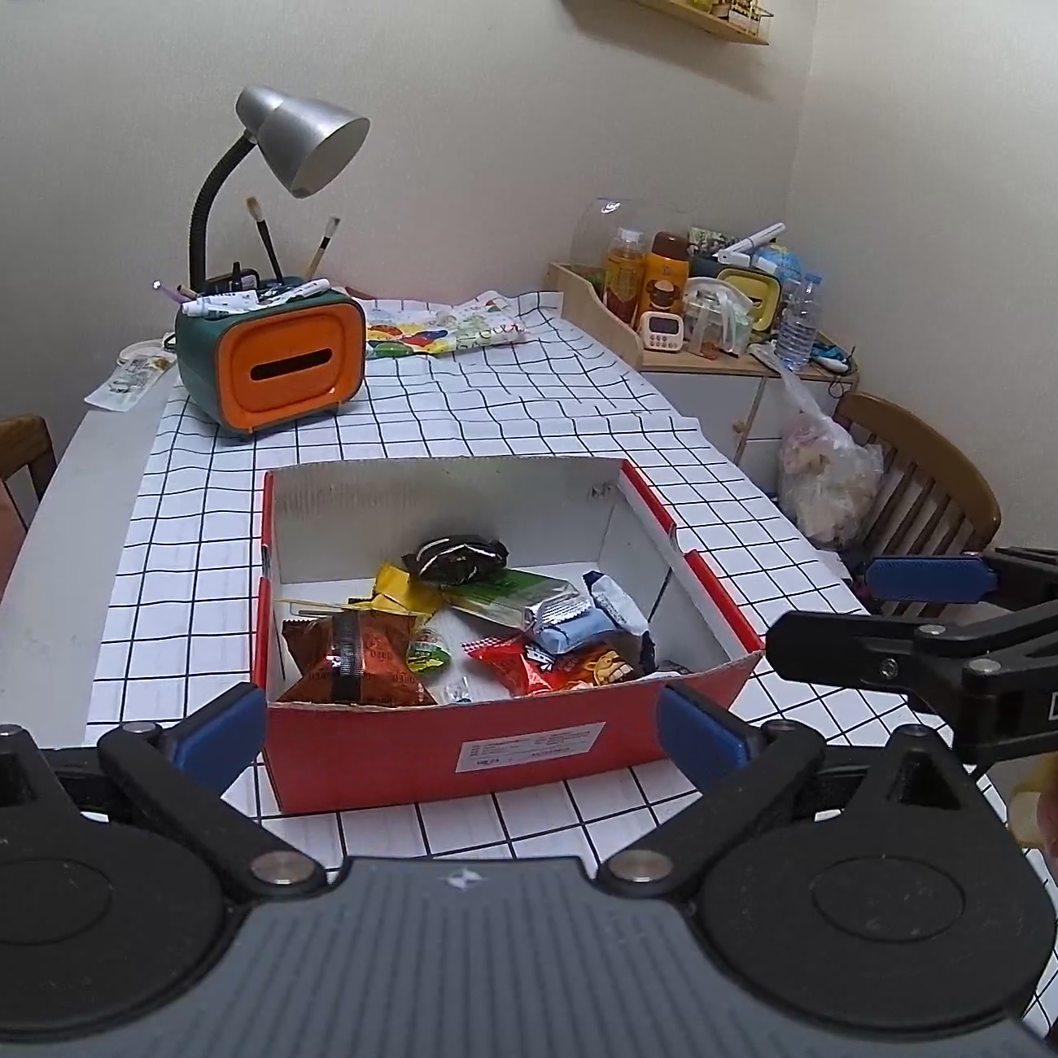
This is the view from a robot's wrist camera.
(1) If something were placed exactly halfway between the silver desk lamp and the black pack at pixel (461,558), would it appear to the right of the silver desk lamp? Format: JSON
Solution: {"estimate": "yes"}
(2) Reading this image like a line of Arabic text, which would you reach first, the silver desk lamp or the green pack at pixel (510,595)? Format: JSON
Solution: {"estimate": "the green pack"}
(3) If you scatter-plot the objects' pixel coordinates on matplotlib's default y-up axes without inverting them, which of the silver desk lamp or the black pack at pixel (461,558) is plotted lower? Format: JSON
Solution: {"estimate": "the silver desk lamp"}
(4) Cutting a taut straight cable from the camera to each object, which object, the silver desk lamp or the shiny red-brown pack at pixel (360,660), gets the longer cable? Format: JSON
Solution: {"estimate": "the silver desk lamp"}
